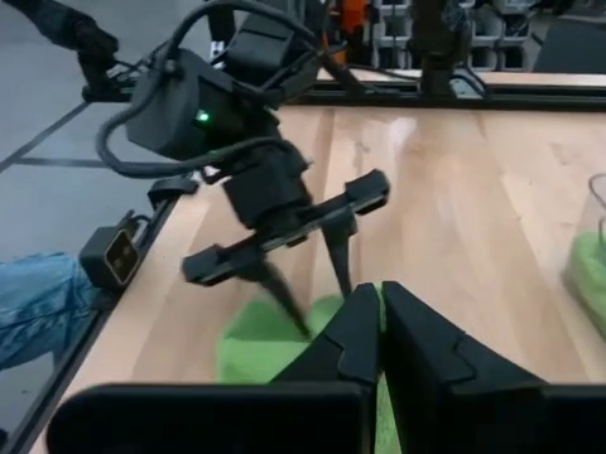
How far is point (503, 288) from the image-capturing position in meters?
0.39

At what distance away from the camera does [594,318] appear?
0.35 meters

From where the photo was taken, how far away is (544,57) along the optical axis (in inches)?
71.74

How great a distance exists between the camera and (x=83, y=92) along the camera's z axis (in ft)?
2.53

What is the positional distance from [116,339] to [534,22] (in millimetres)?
2380

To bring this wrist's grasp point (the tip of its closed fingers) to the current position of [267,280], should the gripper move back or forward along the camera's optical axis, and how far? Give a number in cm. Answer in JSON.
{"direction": "forward", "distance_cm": 22.6}

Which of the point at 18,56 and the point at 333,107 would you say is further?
the point at 18,56

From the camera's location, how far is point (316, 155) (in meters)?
0.60

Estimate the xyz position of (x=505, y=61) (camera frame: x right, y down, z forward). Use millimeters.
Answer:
(1096, -898, 2117)

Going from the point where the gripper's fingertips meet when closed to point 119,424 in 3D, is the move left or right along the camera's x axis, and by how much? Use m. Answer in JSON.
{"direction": "left", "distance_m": 0.035}

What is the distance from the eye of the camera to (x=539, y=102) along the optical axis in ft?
2.19

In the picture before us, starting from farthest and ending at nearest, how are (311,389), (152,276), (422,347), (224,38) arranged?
(224,38)
(152,276)
(422,347)
(311,389)

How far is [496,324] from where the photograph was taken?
0.36 metres

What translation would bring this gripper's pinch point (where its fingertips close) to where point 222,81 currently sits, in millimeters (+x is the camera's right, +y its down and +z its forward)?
(-79, -129, 206)

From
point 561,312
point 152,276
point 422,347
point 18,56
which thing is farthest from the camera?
point 18,56

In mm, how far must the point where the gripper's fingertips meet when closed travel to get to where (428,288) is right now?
310

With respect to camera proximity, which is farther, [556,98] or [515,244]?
[556,98]

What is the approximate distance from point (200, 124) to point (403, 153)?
0.37 meters

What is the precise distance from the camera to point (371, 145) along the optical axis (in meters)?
0.61

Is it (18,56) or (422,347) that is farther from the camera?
(18,56)

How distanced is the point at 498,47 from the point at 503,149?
1.88m

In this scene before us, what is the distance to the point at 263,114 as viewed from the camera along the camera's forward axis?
1.142 ft

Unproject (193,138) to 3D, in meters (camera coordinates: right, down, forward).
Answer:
(-0.076, -0.062, 0.293)

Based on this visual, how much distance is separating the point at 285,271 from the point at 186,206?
174mm

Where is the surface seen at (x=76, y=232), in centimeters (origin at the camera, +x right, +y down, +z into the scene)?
(-92.4, 2.3, 174.8)

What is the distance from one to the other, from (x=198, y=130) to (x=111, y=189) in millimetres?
1869

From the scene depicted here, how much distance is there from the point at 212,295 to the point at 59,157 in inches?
87.01
